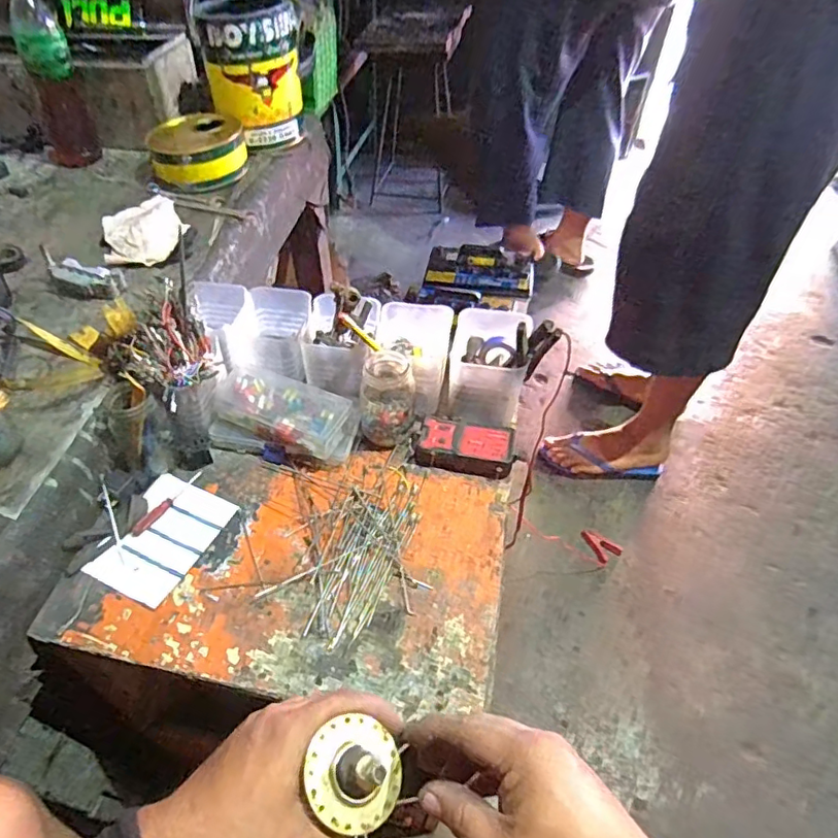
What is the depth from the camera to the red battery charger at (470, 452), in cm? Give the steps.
Opposite edges: (414, 440), (515, 457)
Physical size parallel to the image plane ~ 11.8 cm
Size in the image = sqrt((515 - 414)**2 + (457 - 440)**2) = 102 px
Focal length ~ 580 px
Distance from the camera = focal length * physical size / size in the image = 580 * 11.8 / 102 = 67.1 cm
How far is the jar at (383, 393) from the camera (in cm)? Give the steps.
Opposite edges: (392, 350), (384, 450)
Physical size parallel to the image plane ~ 11.5 cm
Size in the image = sqrt((392 - 384)**2 + (450 - 350)**2) = 100 px
Distance from the camera = focal length * physical size / size in the image = 580 * 11.5 / 100 = 66.7 cm
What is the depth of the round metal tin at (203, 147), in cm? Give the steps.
Opposite edges: (147, 152), (247, 152)
Physical size parallel to the image plane ~ 17.4 cm
Size in the image = 247 - 147 = 100 px
Distance from the camera = focal length * physical size / size in the image = 580 * 17.4 / 100 = 100.9 cm
